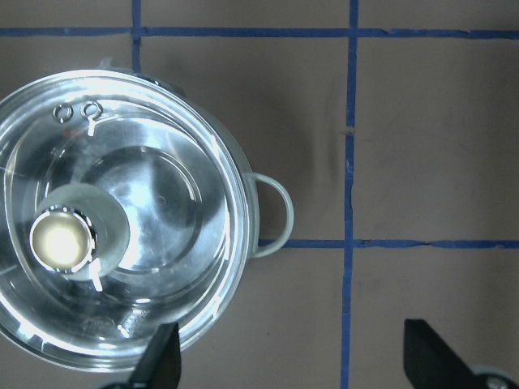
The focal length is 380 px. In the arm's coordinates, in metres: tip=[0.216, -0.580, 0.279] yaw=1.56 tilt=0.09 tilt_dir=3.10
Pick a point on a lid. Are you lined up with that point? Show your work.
Lid: pixel (105, 130)
Going straight down, the gripper lands at: (271, 238)
Offset right in the picture ≈ -0.162 m
Offset up in the picture ≈ 0.119 m
Picture right, in the arm's axes = (cos(yaw), sin(yaw)) = (cos(1.56), sin(1.56)) = (0.011, 1.000)
Picture up, in the arm's axes = (-sin(yaw), cos(yaw)) = (-1.000, 0.011)
Move = offset right × picture right + offset up × picture up = -0.162 × (0.011, 1.000) + 0.119 × (-1.000, 0.011) = (-0.121, -0.161) m
New position = tip + move = (0.216, -0.580) + (-0.121, -0.161) = (0.095, -0.741) m
Length of the move = √((-0.121)² + (-0.161)²) = 0.201 m
Lined up (within 0.02 m)? 0.201 ≥ 0.02, so no
